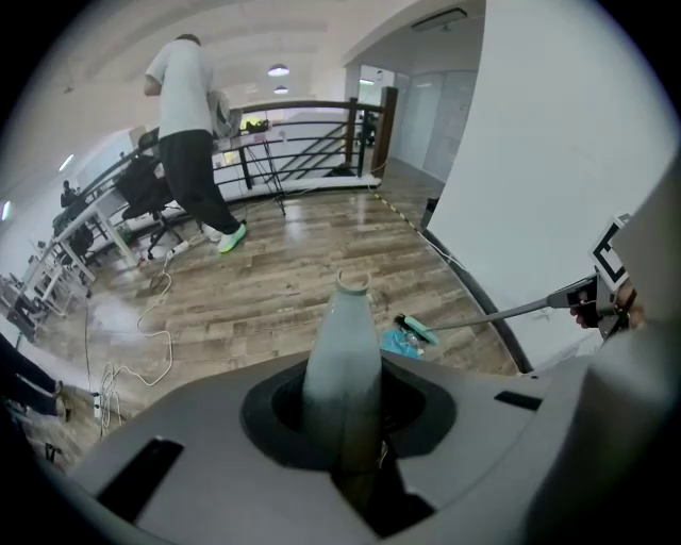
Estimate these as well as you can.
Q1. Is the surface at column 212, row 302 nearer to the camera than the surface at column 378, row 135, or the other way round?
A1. surface at column 212, row 302

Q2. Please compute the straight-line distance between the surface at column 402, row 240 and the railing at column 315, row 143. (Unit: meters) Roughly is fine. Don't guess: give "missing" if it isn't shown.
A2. 2.6

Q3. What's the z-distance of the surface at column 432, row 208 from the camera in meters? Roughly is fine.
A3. 1.2

